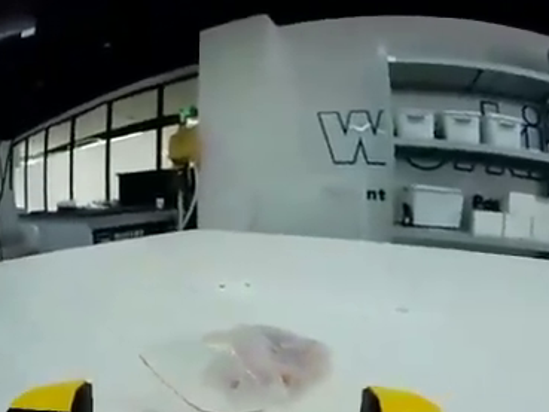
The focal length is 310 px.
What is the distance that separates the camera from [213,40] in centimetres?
282.4

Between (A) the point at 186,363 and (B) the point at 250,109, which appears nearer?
(A) the point at 186,363

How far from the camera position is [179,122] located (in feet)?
12.224

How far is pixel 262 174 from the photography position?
9.137ft

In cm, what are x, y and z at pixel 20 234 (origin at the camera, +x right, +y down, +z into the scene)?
(-206.9, 17.2, 195.1)

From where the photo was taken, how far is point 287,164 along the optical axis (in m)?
2.734

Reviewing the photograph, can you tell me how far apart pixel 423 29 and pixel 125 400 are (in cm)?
322.4

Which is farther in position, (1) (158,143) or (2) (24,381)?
(1) (158,143)

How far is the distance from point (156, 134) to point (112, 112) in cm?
99.4

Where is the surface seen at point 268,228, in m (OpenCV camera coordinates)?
(-0.051, 0.197, 2.780)

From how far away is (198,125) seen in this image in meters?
2.876

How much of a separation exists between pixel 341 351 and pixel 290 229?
249.5 centimetres

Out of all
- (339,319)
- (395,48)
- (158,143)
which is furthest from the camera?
(158,143)

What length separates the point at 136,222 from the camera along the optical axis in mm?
2304

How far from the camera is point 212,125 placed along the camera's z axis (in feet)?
9.375

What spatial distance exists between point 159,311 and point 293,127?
100.58 inches

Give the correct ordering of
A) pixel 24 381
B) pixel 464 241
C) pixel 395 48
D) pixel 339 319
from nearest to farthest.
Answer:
pixel 24 381 < pixel 339 319 < pixel 464 241 < pixel 395 48

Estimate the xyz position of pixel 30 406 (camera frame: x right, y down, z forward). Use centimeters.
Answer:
(-7.0, 5.8, 5.6)

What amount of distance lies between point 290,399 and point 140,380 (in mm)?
104

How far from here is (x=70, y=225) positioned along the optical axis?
1.917 metres

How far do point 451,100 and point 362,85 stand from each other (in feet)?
2.633

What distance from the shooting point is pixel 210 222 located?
9.471 ft

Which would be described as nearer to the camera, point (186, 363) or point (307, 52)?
point (186, 363)
